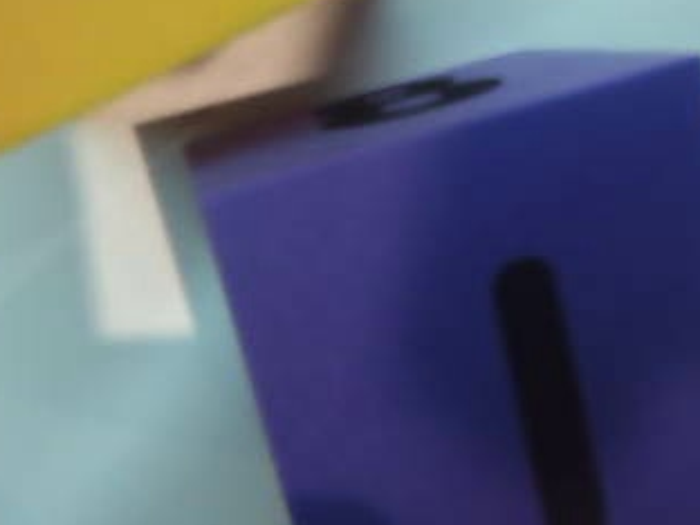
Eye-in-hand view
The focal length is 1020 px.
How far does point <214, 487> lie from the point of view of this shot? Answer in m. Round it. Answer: 0.15 meters
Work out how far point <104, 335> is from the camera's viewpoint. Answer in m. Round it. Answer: 0.15 meters
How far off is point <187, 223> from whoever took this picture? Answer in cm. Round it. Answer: 14 centimeters
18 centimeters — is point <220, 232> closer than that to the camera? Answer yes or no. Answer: yes
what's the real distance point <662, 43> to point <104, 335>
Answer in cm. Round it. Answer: 9 centimeters
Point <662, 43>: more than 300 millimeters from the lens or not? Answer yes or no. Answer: no
